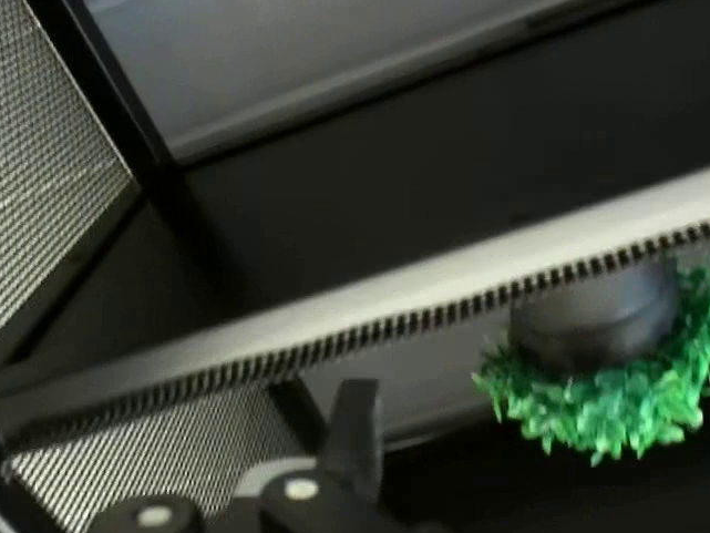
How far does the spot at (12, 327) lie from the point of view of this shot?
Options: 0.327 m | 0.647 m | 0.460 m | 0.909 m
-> 0.460 m
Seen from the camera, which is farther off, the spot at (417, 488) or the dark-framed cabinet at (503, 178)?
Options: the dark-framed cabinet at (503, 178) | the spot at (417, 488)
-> the spot at (417, 488)
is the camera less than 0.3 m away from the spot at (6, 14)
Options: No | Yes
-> No
